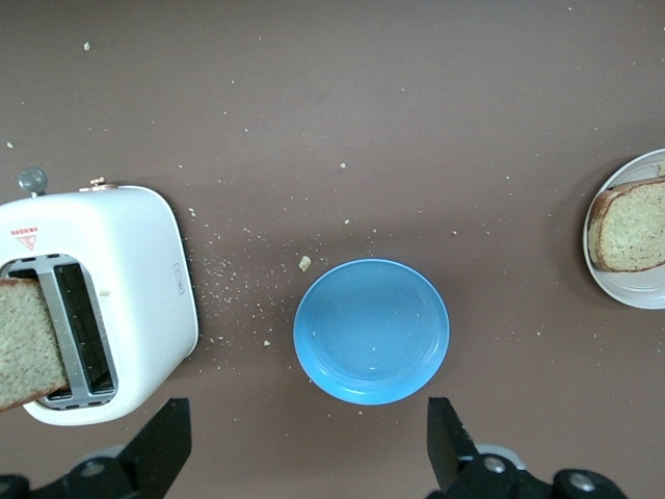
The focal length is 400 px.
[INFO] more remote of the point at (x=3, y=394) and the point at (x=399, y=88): point at (x=399, y=88)
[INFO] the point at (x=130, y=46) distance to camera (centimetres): 47
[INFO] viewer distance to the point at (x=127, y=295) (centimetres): 37
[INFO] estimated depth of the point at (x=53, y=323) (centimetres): 38
